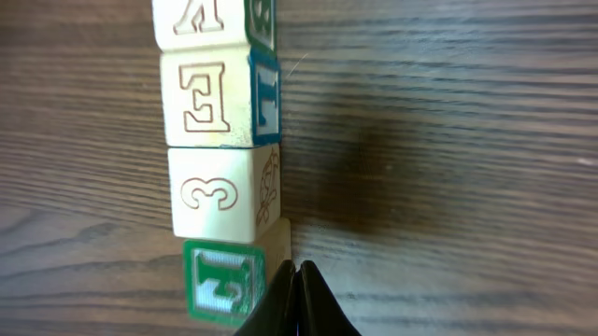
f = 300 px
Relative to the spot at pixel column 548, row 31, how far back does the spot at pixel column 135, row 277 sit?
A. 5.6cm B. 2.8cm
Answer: A
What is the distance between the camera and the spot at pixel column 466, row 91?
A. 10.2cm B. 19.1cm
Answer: A
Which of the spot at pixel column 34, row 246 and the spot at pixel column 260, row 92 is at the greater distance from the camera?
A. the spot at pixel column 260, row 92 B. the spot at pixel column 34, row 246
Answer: B
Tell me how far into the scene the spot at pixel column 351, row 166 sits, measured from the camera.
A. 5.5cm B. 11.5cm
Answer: B
